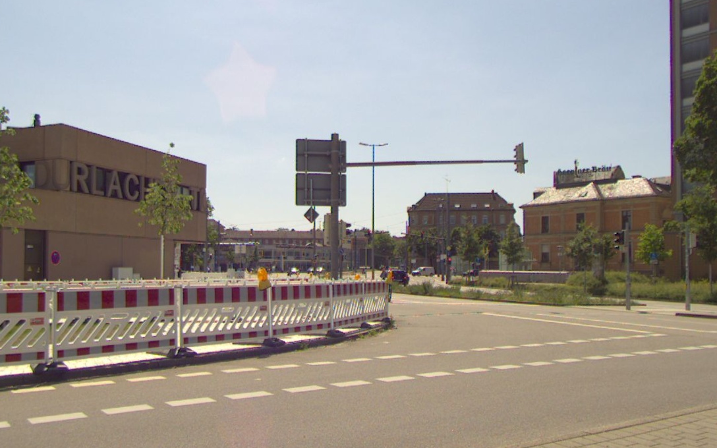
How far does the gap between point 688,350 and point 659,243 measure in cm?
5780

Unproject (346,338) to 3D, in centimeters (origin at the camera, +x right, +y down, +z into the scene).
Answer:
(-25, 218, 1281)

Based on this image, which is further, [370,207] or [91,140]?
[370,207]

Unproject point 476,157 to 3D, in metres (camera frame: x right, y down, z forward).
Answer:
(4.49, -2.47, 26.20)

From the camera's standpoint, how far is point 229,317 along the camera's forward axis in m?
16.7

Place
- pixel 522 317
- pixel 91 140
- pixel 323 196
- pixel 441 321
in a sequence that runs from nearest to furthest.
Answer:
1. pixel 441 321
2. pixel 522 317
3. pixel 323 196
4. pixel 91 140

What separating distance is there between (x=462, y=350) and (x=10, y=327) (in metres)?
11.0

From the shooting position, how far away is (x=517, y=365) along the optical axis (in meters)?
9.52

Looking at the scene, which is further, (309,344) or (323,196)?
(323,196)

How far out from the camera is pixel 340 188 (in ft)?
79.4

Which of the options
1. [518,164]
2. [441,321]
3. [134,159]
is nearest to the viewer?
[441,321]

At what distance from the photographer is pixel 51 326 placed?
14.9 metres

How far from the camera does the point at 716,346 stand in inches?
477

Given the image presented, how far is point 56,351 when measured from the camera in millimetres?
8295

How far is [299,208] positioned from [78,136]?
40.8 feet

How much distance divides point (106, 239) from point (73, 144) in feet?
15.6

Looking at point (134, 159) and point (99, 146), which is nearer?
point (99, 146)

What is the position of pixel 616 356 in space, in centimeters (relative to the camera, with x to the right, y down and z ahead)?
(389, 195, 1051)

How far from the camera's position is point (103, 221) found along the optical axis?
100.0ft

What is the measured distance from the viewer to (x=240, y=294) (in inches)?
441

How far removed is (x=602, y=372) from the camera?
8709 millimetres

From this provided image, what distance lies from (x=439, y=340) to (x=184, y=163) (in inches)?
1121

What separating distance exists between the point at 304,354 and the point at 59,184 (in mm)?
21622
